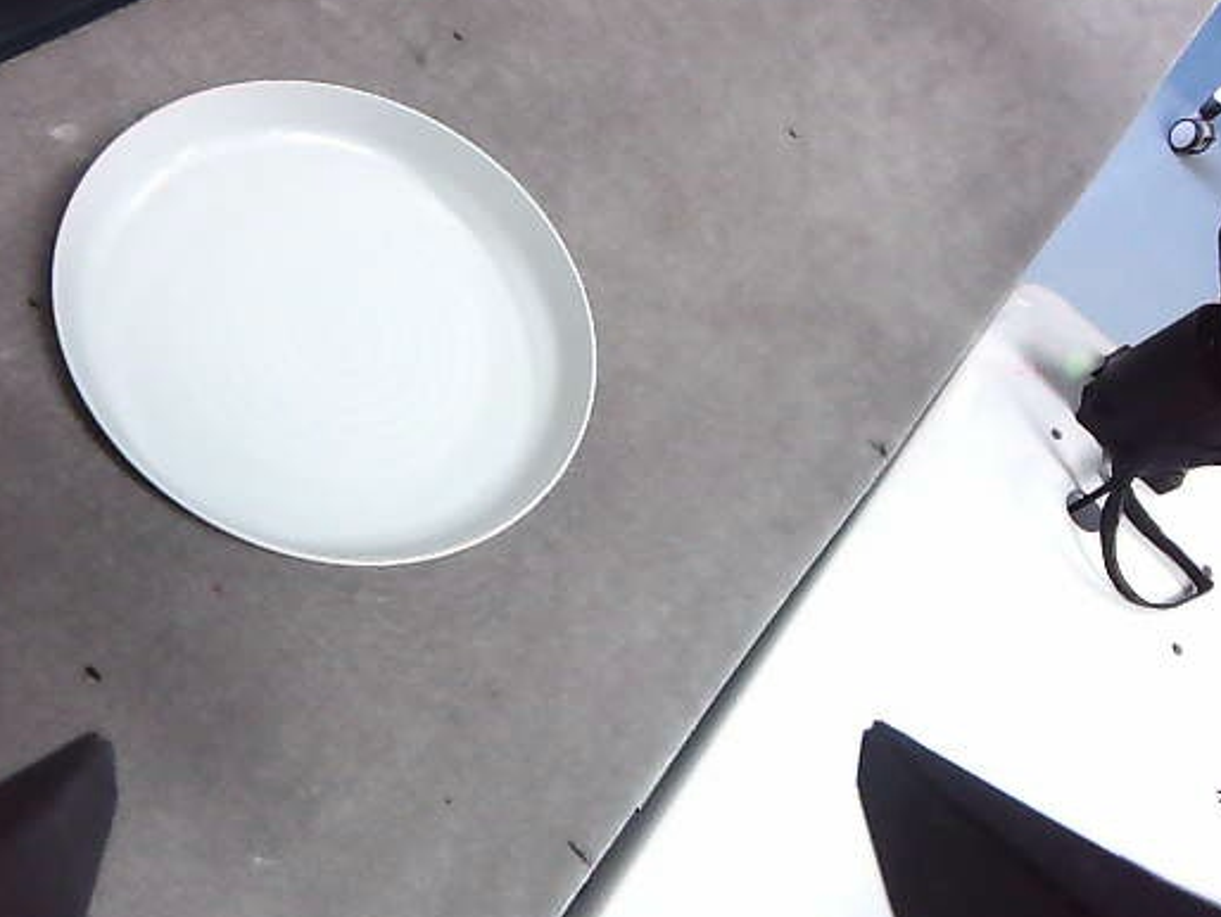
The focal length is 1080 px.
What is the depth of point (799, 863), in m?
0.37
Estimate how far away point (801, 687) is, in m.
0.40
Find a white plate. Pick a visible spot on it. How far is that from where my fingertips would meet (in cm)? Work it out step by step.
Where the fingertips would meet: at (499, 756), depth: about 12.3 cm
White plate: at (324, 319), depth: about 38.3 cm
Ahead = object depth - fingertip depth = 38.3 - 12.3 = 26.0 cm
Right of the fingertips: about -6.0 cm
Down from the fingertips: about -9.3 cm
Total distance = sqrt(ahead^2 + right^2 + down^2) = sqrt(26.0^2 + (-6.0)^2 + (-9.3)^2) = 28.3 cm
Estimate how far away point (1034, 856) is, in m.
0.09
